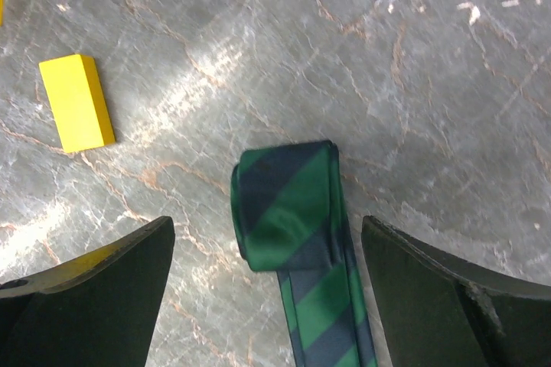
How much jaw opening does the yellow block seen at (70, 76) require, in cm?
about 2.8 cm
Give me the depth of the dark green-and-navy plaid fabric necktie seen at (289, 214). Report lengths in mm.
about 149 mm
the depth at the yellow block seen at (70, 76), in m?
about 0.179 m
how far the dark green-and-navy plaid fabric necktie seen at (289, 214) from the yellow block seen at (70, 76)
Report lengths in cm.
about 14.1 cm
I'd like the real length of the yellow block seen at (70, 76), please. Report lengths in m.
about 0.050 m
